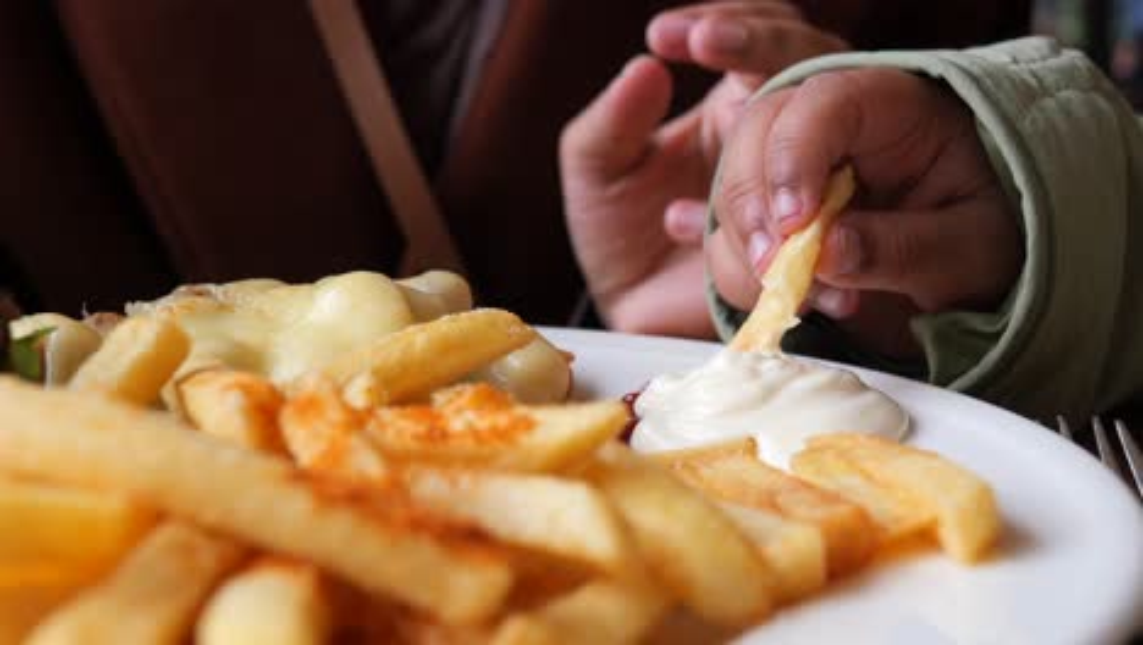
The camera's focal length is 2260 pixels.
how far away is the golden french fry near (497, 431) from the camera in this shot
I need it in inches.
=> 18 in
